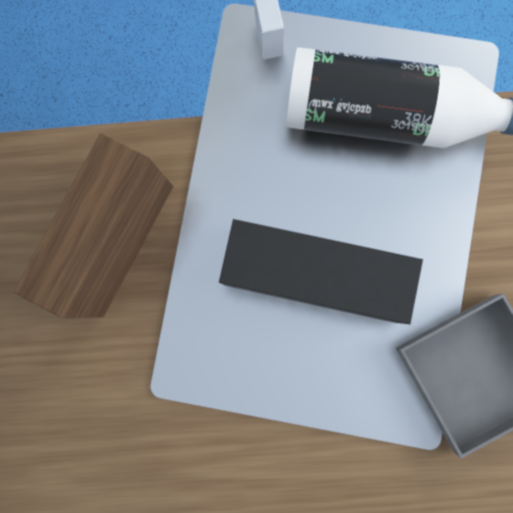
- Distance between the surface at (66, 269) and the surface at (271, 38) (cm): 25.7cm
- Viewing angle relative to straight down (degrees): 6 degrees
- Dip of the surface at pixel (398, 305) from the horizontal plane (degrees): 0 degrees
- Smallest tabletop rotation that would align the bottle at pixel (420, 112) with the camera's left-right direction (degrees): 9 degrees
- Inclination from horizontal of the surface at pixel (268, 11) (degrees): 0 degrees
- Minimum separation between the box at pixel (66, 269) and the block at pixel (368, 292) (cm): 7.0cm
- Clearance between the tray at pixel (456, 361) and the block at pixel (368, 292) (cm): 1.8cm
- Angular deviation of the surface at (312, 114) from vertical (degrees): 33 degrees
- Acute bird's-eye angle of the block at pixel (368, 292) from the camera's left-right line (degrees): 12 degrees
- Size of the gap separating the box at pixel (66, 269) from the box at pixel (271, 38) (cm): 14.2cm
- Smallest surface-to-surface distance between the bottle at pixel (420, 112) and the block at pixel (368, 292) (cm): 9.1cm
